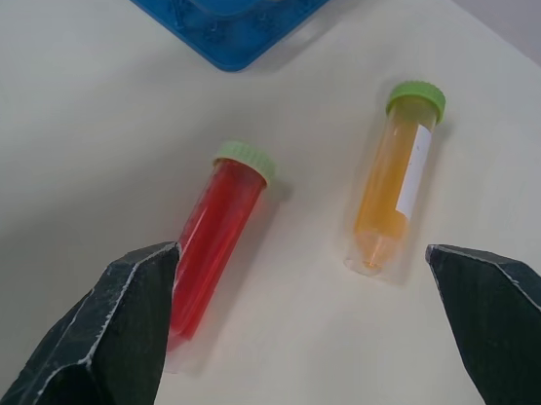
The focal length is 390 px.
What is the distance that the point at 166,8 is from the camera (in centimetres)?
27.1

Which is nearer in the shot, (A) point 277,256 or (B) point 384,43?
(A) point 277,256

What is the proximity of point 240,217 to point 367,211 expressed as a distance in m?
0.07

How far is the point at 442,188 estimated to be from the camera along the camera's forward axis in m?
0.24

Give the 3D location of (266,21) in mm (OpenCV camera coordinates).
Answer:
(-3, -126, 270)

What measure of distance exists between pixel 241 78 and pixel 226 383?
0.631ft

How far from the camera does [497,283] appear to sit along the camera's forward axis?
0.07 metres

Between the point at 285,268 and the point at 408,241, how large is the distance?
76 mm

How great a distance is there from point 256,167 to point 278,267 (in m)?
0.06

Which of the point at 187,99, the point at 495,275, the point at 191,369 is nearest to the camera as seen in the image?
the point at 495,275

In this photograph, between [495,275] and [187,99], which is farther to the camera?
[187,99]

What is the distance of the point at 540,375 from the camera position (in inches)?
2.46

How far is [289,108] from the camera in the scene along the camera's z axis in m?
0.26

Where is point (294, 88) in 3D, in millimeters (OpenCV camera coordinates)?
(17, -79, 267)

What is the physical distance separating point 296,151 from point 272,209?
44mm

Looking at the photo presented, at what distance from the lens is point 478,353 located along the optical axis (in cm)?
7.8

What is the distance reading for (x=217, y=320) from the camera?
0.20m

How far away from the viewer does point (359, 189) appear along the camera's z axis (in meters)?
0.24

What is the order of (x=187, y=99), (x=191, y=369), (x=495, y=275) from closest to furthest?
1. (x=495, y=275)
2. (x=191, y=369)
3. (x=187, y=99)

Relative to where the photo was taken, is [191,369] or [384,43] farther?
[384,43]

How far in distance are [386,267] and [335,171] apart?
6.6 centimetres

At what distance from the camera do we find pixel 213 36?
263 mm

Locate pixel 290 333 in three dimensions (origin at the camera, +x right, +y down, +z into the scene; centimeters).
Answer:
(1.1, 6.9, 20.0)
